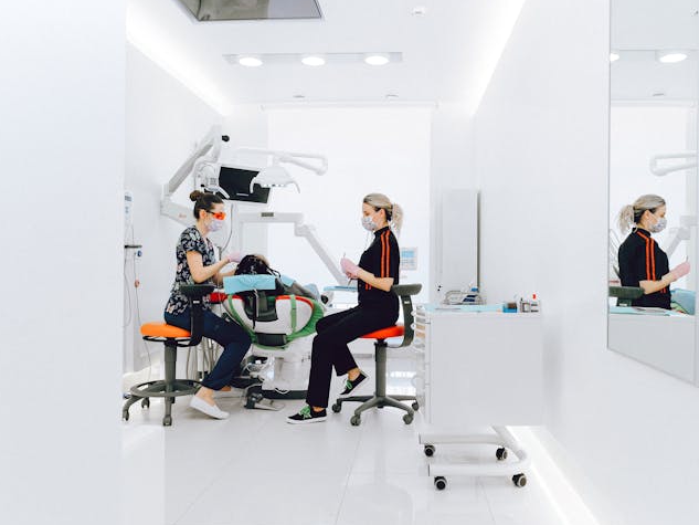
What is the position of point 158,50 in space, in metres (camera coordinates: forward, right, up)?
(4.73, -1.60, 1.78)

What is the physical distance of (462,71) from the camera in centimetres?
512

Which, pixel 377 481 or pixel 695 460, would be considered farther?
pixel 377 481

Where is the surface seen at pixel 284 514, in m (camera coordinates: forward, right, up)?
(2.30, -0.27, -1.04)

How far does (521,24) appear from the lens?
351 cm

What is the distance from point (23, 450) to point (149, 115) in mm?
4225

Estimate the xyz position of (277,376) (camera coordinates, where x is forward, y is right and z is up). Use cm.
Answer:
(426, -55, -87)

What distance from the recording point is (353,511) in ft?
7.63

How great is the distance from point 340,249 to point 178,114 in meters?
2.26

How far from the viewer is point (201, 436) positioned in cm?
334

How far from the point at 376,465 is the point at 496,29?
3.22 m

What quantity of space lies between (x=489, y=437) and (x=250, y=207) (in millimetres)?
4211

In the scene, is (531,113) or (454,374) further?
(531,113)

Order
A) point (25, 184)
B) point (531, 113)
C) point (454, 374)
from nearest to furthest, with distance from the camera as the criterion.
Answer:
1. point (25, 184)
2. point (454, 374)
3. point (531, 113)

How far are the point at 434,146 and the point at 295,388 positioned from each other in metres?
3.22

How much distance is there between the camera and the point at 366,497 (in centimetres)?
245

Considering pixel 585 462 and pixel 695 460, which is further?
pixel 585 462

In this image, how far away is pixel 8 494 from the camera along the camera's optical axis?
32.6 inches

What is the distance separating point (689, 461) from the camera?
4.39 feet

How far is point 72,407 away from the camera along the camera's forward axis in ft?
3.22

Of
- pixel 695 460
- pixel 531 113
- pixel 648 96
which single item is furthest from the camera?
pixel 531 113

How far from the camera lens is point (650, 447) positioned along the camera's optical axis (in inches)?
61.5

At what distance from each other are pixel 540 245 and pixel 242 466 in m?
1.93
